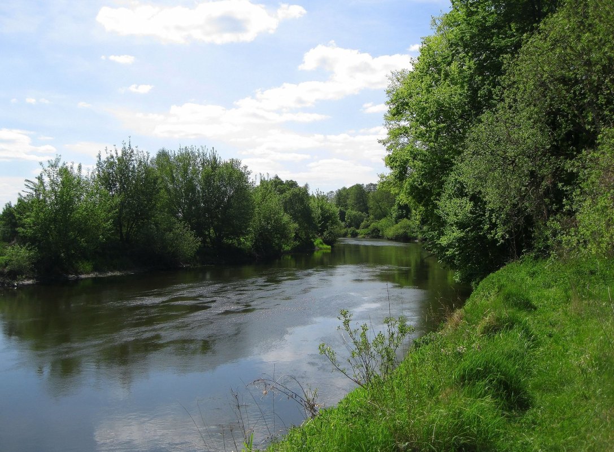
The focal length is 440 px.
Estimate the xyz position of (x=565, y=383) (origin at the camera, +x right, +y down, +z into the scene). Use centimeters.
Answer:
(337, 205, 575)

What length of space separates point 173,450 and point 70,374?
5.70 m

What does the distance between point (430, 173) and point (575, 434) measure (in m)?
17.4

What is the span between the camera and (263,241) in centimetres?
4934

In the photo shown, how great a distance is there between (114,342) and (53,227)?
701 inches

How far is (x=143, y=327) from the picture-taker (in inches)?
656

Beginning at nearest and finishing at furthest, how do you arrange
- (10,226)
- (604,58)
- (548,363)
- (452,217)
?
(548,363) < (604,58) < (452,217) < (10,226)

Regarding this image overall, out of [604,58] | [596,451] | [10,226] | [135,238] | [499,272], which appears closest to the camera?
[596,451]

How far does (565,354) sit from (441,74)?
685 inches

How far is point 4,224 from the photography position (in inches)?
1177

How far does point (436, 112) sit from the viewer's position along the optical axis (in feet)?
63.4

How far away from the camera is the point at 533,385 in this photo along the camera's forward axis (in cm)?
598

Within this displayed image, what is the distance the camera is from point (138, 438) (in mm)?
8461

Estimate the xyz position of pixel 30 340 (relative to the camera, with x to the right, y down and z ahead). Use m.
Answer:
(-9.58, 3.98, 15.32)

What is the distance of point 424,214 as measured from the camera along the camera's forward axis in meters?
24.5

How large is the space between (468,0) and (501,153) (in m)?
9.73

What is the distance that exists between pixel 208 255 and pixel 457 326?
34556 millimetres

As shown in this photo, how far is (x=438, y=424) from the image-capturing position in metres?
4.69

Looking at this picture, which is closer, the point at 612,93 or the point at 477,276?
the point at 612,93

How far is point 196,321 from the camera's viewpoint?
17.5 meters

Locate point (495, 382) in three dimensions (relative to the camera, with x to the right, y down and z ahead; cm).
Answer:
(254, 212, 596)

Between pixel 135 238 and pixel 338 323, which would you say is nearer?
pixel 338 323
